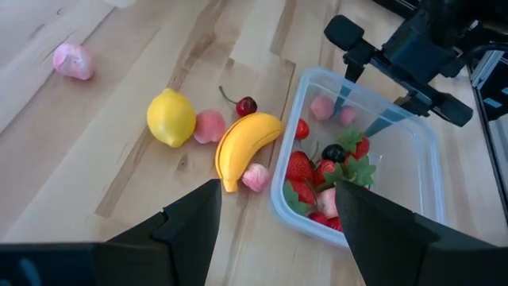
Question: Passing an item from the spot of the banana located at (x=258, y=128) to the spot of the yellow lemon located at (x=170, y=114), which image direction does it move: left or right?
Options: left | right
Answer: left

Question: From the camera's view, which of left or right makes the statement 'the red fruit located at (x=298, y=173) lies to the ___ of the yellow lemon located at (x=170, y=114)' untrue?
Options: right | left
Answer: left

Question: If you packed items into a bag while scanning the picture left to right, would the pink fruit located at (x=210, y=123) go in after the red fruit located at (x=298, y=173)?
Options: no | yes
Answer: no

